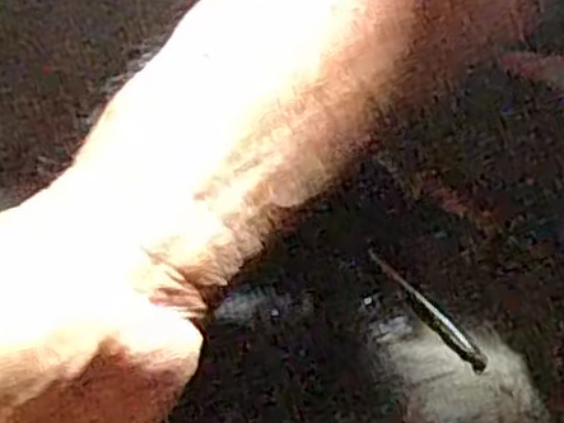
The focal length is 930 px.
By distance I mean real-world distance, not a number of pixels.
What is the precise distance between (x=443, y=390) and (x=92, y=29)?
0.404 meters

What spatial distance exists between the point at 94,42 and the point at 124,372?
21.48 inches

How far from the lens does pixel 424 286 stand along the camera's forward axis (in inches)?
23.30

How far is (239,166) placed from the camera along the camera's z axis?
9.97 inches

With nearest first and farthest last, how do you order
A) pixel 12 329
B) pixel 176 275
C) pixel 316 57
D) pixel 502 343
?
1. pixel 12 329
2. pixel 176 275
3. pixel 316 57
4. pixel 502 343

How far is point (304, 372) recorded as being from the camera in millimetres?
585

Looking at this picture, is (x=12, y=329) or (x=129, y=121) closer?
(x=12, y=329)

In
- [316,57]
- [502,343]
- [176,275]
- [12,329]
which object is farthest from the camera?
[502,343]

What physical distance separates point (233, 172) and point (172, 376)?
0.057 meters

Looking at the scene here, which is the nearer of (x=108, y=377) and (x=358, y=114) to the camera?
(x=108, y=377)

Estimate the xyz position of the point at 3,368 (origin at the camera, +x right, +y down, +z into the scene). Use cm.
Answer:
(-6.4, 3.6, 21.2)

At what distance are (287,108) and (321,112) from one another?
0.012m

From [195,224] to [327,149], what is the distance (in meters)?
0.051

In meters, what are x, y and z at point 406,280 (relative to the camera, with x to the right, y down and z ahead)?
(0.079, 0.044, 0.591)

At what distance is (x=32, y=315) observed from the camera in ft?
0.715

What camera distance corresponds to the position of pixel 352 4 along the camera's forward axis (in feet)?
0.913

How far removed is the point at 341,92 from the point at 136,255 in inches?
3.24

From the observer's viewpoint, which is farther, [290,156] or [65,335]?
[290,156]

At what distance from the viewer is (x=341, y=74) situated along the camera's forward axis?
0.273 meters

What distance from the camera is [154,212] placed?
9.41 inches

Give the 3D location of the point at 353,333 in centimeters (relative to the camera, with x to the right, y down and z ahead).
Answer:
(4.5, 7.7, 58.8)

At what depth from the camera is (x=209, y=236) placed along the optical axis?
248mm

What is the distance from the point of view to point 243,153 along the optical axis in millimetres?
254
